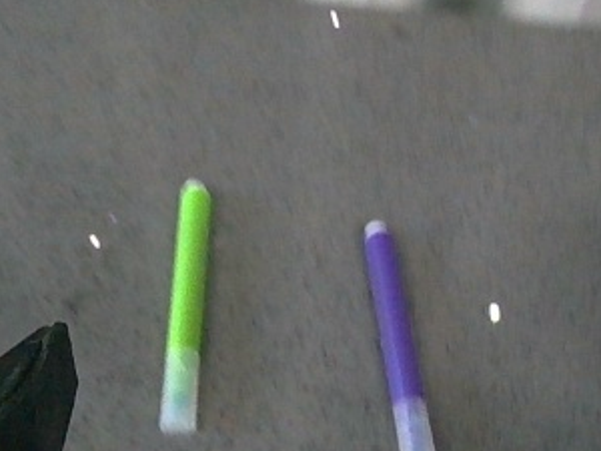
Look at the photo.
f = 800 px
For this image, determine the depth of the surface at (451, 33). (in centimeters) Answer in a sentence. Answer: The camera is separated from the surface at (451, 33) by 53.2 centimeters.
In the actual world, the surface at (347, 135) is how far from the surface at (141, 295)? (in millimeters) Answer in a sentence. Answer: distance from the surface at (347, 135) to the surface at (141, 295) is roughly 156 millimeters
